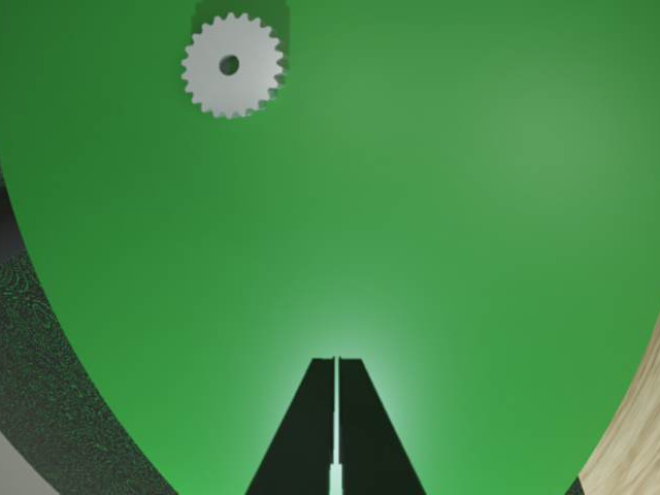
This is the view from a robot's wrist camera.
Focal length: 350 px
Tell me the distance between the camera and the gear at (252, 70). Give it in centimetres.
That's 14.6 cm.
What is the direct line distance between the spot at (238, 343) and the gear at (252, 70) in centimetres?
I get 17.4 cm.
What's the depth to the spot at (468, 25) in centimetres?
The spot at (468, 25) sits about 13.6 cm away.
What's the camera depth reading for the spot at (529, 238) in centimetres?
Roughly 17.6 cm.
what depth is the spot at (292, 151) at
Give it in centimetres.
Looks like 17.3 cm.
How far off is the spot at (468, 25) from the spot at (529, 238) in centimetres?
roughly 11.9 cm
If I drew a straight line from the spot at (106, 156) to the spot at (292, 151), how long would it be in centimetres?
I get 12.3 cm.
